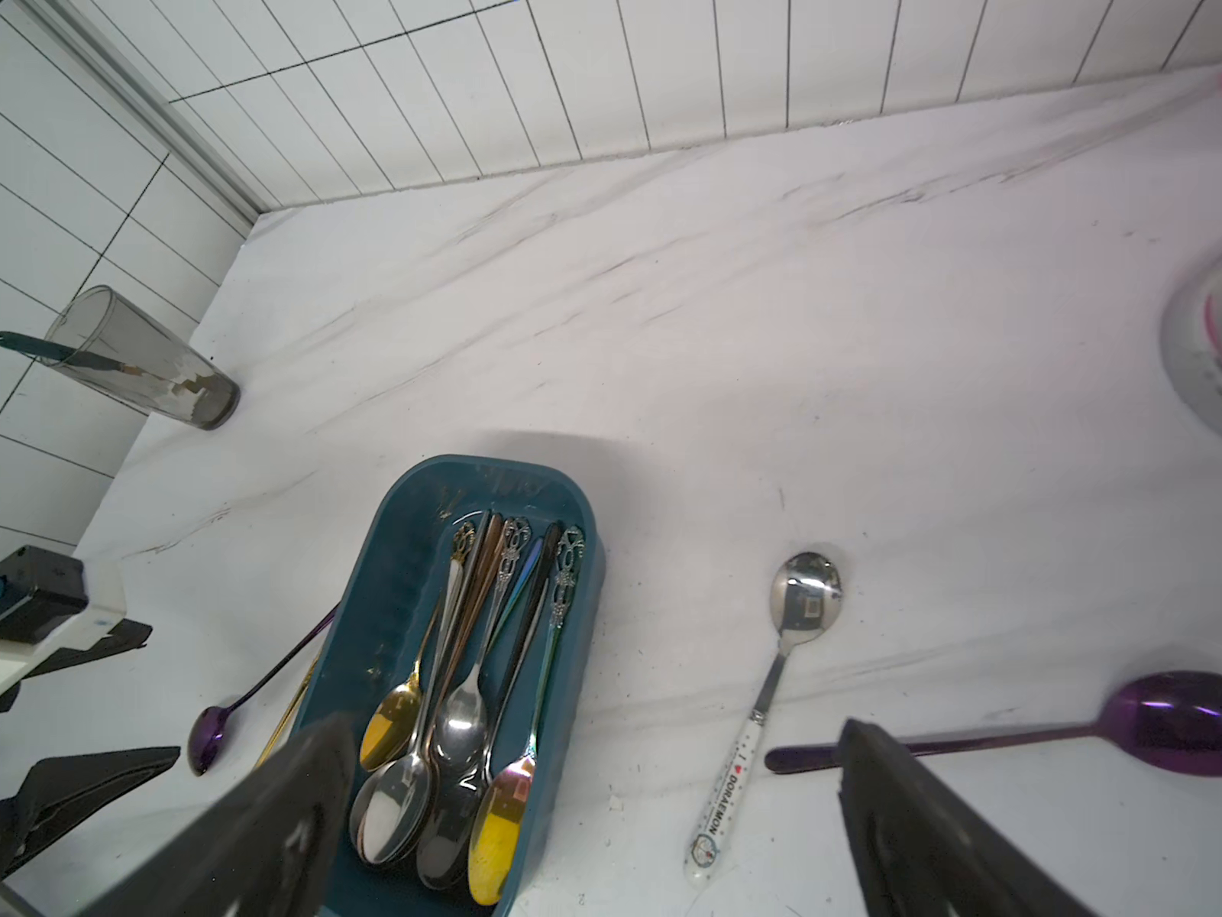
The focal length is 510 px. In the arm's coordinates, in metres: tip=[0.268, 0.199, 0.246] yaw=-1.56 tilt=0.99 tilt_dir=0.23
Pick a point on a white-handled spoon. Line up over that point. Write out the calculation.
White-handled spoon: at (745, 746)
Going straight down, the gripper lands at: (720, 755)
Gap right in the image ≈ 0.014 m
Gap up in the image ≈ 0.004 m
Image right, in the arm's axes = (cos(yaw), sin(yaw)) = (cos(-1.56), sin(-1.56)) = (0.011, -1.000)
Image up, in the arm's axes = (-sin(yaw), cos(yaw)) = (1.000, 0.011)
Move = gap right * image right + gap up * image up = 0.014 * (0.011, -1.000) + 0.004 * (1.000, 0.011) = (0.004, -0.014) m
New position = tip + move = (0.268, 0.199) + (0.004, -0.014) = (0.272, 0.185) m
Distance to move = sqrt(0.004^2 + (-0.014)^2) = 0.015 m
Lined up before moving (within 0.02 m)? 0.015 < 0.02, so yes
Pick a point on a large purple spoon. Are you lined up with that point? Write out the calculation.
Large purple spoon: at (1187, 723)
Going straight down, the gripper lands at: (720, 755)
Gap right in the image ≈ 0.200 m
Gap up in the image ≈ 0.014 m
Image right, in the arm's axes = (cos(yaw), sin(yaw)) = (cos(-1.56), sin(-1.56)) = (0.011, -1.000)
Image up, in the arm's axes = (-sin(yaw), cos(yaw)) = (1.000, 0.011)
Move = gap right * image right + gap up * image up = 0.200 * (0.011, -1.000) + 0.014 * (1.000, 0.011) = (0.016, -0.200) m
New position = tip + move = (0.268, 0.199) + (0.016, -0.200) = (0.284, -0.001) m
Distance to move = sqrt(0.016^2 + (-0.200)^2) = 0.201 m
Lined up (within 0.02 m)? 0.201 >= 0.02, so no
